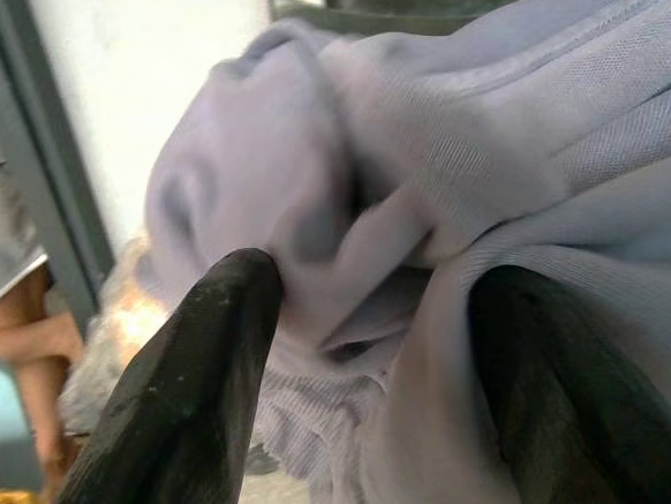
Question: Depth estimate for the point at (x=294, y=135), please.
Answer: 110mm

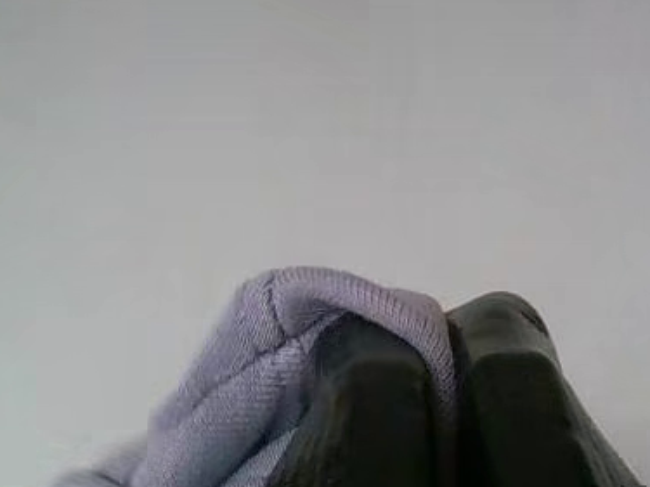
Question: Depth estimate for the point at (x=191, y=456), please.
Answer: 94mm

